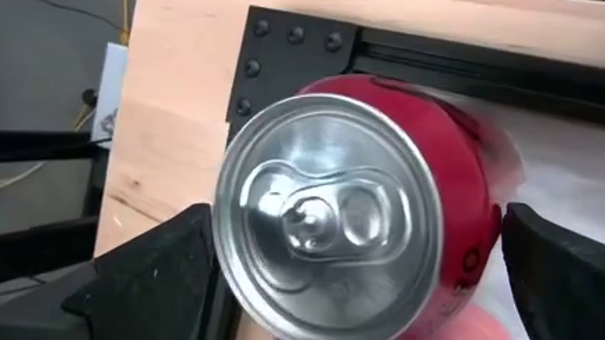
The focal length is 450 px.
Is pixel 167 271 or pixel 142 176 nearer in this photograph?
pixel 167 271

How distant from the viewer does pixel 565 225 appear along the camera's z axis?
0.587 feet

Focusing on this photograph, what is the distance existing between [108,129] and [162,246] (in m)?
1.403

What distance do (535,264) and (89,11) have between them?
1811 millimetres

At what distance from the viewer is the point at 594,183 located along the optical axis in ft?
0.566

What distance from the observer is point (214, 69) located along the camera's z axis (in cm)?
26.6

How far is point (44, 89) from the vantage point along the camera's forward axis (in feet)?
5.800

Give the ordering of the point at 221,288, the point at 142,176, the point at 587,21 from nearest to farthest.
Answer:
the point at 587,21 → the point at 221,288 → the point at 142,176

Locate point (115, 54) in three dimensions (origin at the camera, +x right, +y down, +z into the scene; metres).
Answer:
(-0.551, -0.341, 1.320)

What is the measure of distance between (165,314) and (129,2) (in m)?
1.619

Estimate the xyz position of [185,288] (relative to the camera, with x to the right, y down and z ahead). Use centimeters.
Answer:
(-2.3, 2.3, 9.1)

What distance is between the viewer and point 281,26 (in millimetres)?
213

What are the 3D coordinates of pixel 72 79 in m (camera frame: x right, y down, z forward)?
(-0.853, -0.337, 1.669)

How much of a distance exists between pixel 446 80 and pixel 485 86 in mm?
15

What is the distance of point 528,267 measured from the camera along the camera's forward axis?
9.1 cm

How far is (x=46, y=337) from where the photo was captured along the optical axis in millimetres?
52

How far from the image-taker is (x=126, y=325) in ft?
0.227

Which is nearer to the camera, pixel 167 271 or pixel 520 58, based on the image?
pixel 167 271

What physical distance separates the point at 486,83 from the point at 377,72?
0.151ft

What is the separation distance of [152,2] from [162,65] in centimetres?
4.3

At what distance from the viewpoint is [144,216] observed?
30.8 centimetres

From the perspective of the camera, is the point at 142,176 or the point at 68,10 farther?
the point at 68,10

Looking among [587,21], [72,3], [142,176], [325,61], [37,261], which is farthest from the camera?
[72,3]
